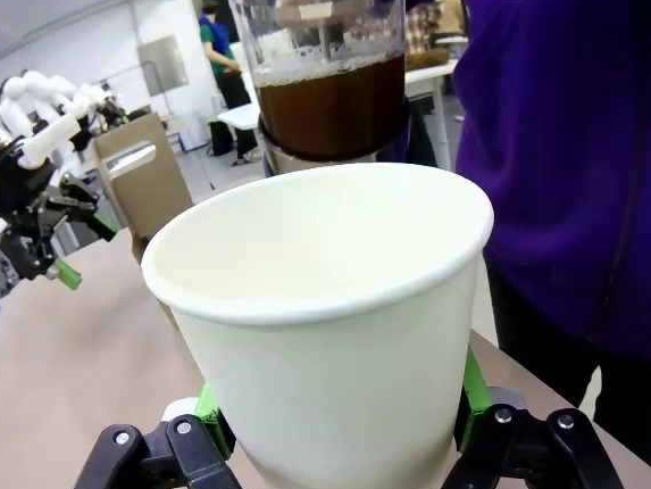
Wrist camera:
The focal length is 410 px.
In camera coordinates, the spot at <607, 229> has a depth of 233 millimeters.
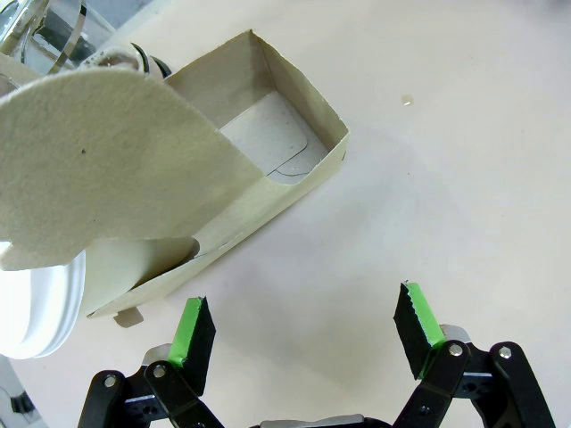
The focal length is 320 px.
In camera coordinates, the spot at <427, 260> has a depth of 226 millimeters.
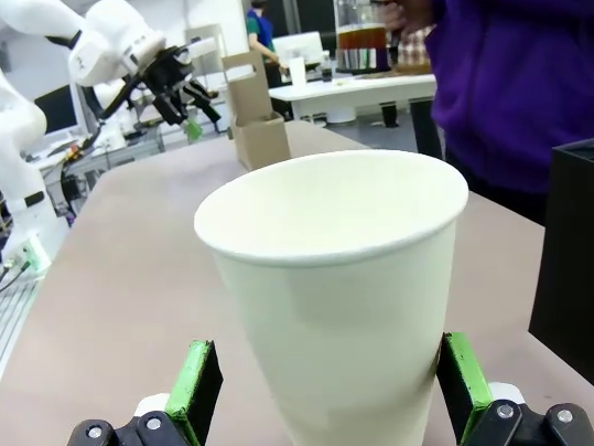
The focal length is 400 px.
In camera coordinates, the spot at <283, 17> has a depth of 5890 millimeters.
